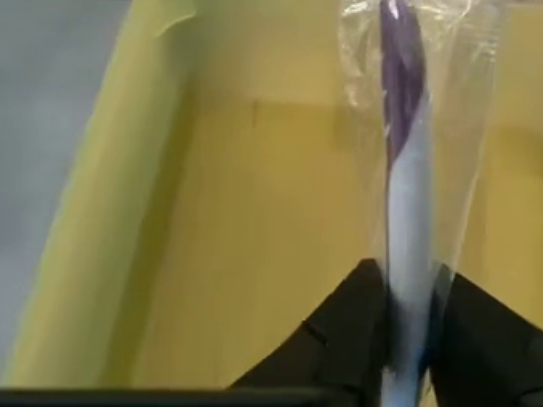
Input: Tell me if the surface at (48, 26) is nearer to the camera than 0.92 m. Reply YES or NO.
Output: NO
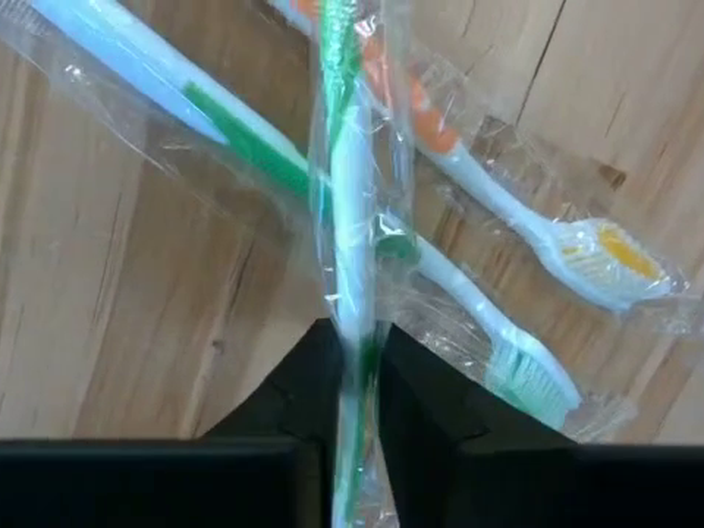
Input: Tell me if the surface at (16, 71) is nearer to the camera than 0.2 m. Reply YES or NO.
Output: YES
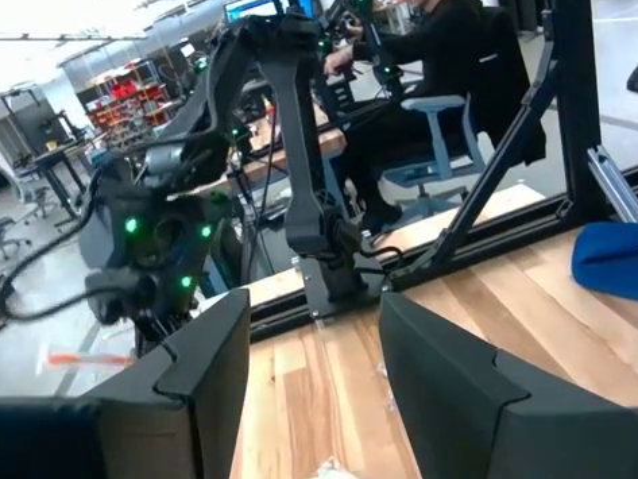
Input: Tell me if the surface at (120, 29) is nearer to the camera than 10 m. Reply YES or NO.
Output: YES
